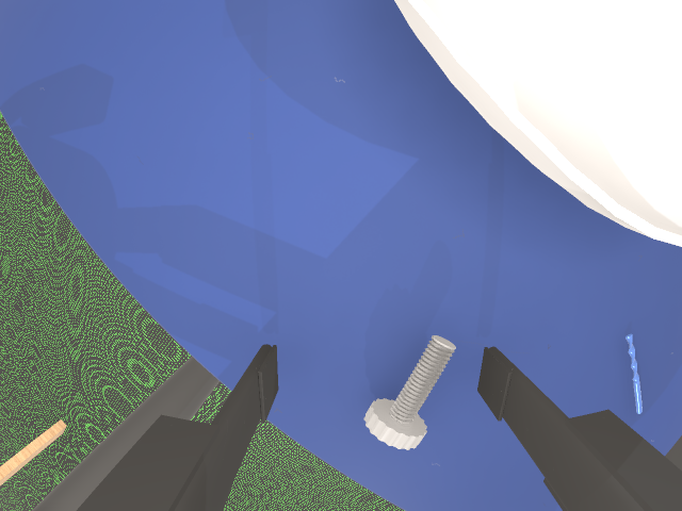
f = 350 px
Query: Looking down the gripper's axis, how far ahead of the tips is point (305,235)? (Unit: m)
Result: 0.009
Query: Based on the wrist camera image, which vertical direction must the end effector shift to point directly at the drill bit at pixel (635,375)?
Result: down
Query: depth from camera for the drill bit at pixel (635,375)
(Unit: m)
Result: 0.125
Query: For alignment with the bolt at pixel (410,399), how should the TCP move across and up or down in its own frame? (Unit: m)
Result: right by 0.010 / down by 0.009
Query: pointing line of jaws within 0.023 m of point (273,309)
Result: No.
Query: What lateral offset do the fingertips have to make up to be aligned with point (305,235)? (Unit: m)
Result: left by 0.028
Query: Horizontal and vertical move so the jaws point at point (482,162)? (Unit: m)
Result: right by 0.038 / up by 0.077
